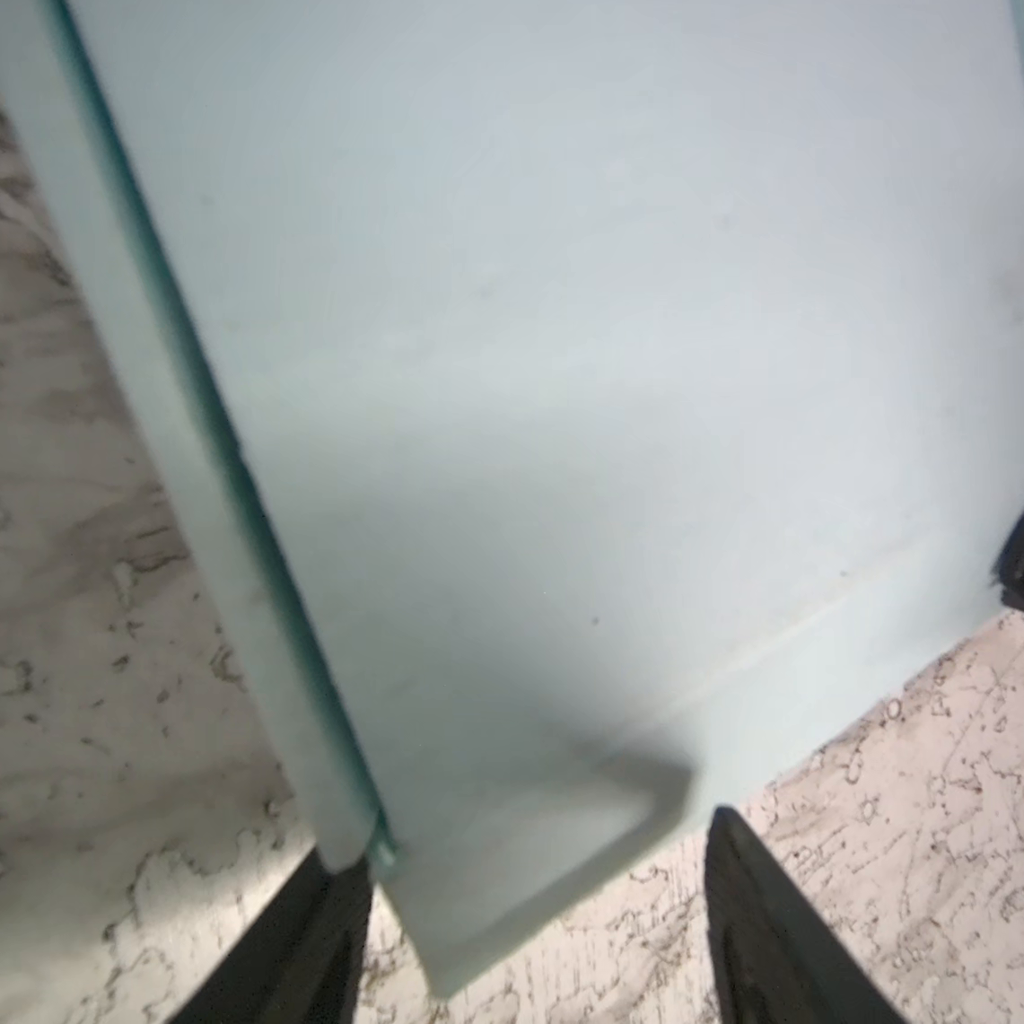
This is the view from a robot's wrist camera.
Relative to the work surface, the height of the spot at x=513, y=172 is 4.5 cm.
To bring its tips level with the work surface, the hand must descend 3.0 cm.
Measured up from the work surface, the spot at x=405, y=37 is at 4.6 cm.
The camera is 11.4 cm above the work surface.
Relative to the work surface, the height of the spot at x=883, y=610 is 4.0 cm.
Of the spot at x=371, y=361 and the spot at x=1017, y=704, the spot at x=371, y=361 is higher.
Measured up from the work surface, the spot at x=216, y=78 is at 4.5 cm.
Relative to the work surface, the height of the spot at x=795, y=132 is 4.2 cm.
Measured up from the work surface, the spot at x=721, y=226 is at 4.2 cm.
